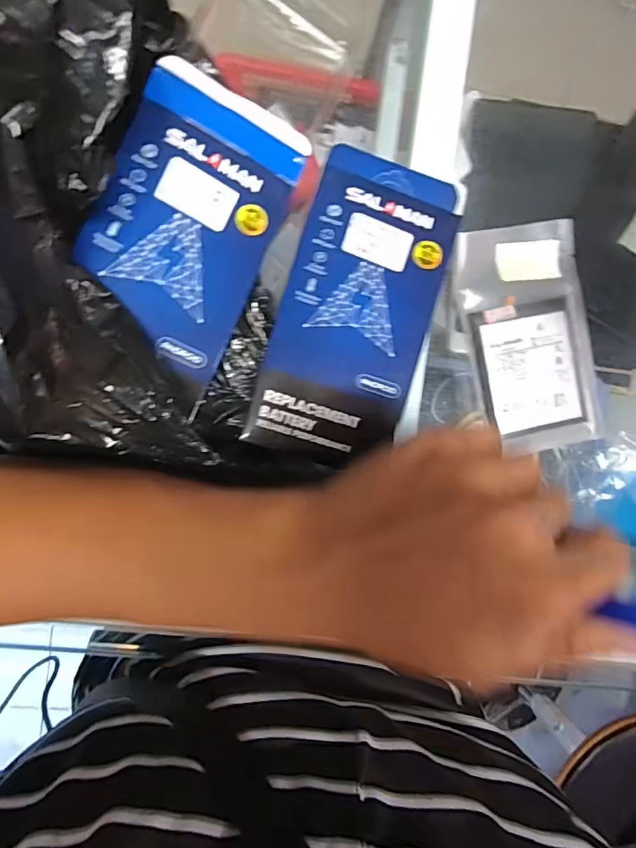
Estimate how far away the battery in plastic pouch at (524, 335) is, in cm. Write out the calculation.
Opposite edges: (503, 227), (539, 452)
Real span ≈ 14.0 cm
Span in the image = √((539 - 503)² + (452 - 227)²) = 228 px
Focal length ≈ 500 px
Depth = focal length × real span / span in the image = 500 × 14.0 / 228 = 30.7 cm
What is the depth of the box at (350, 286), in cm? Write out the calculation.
Opposite edges: (410, 168), (320, 464)
Real span ≈ 17.8 cm
Span in the image = √((410 - 320)² + (464 - 168)²) = 309 px
Depth = focal length × real span / span in the image = 500 × 17.8 / 309 = 28.8 cm
